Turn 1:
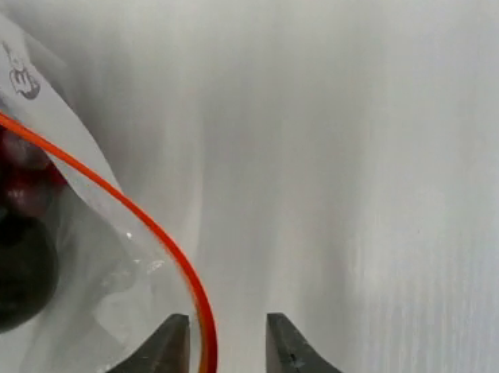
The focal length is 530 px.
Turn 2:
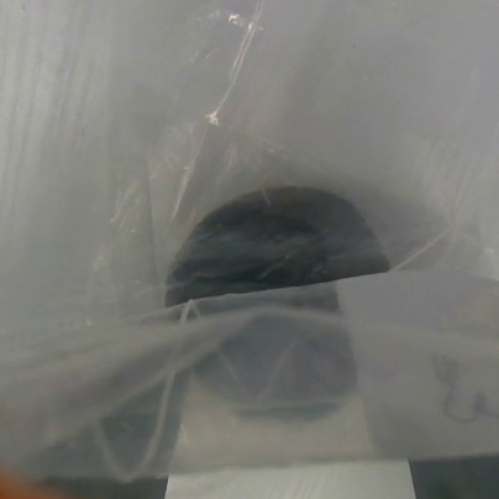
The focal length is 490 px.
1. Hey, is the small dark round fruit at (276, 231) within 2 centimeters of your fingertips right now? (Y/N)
N
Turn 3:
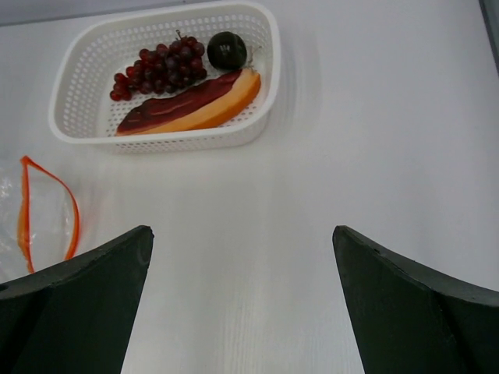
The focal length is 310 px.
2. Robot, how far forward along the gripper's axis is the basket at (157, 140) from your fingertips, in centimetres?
24 centimeters
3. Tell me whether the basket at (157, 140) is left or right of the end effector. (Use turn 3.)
Left
